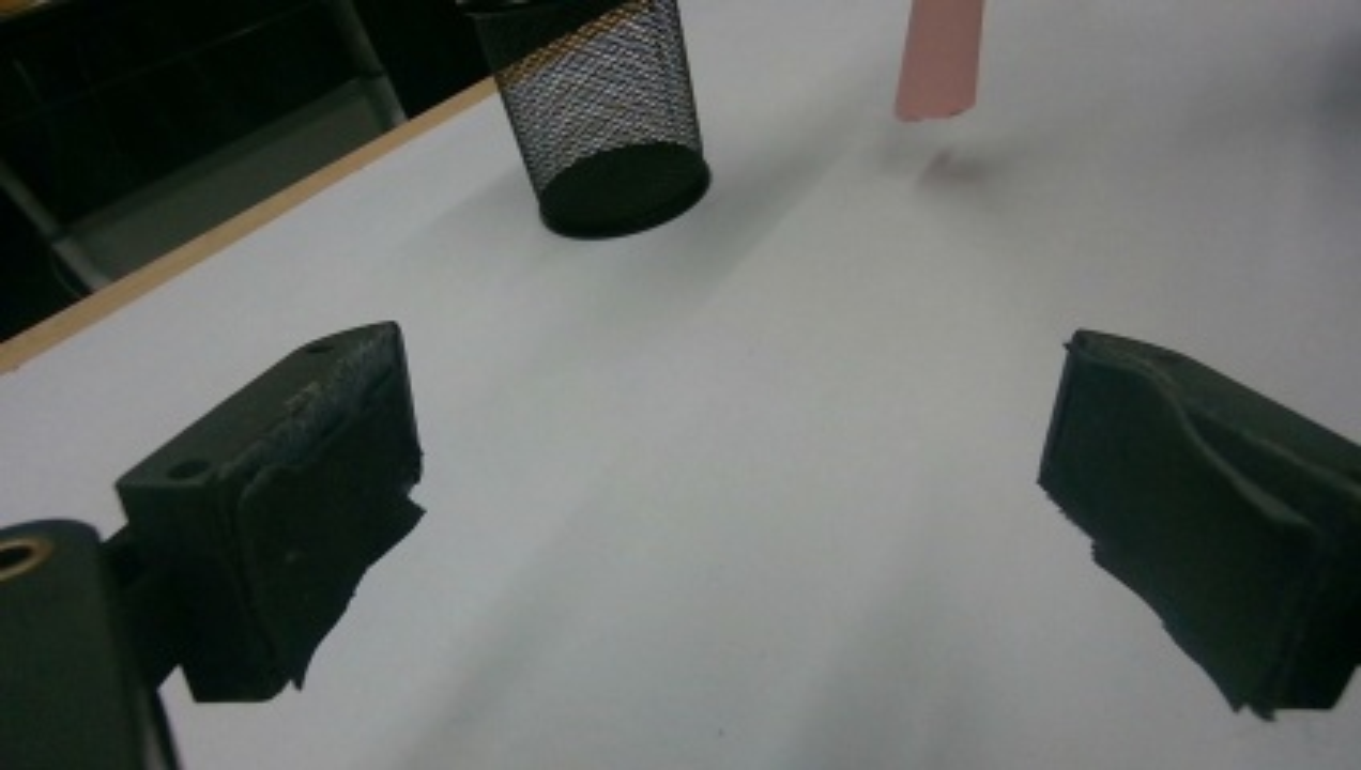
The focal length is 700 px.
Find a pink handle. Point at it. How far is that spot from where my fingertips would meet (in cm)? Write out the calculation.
Where the fingertips would meet: at (711, 354), depth ≈ 10.8 cm
Pink handle: at (938, 52), depth ≈ 25.7 cm
Forward = object depth - fingertip depth = 25.7 - 10.8 = 14.9 cm
Right of the fingertips ≈ 9.1 cm
Down from the fingertips ≈ -11.9 cm
Straight-line distance = √(forward² + right² + down²) = √(14.9² + 9.1² + (-11.9)²) = 21.1 cm
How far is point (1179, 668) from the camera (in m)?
0.135
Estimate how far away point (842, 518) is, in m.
0.177
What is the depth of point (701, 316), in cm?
25.4
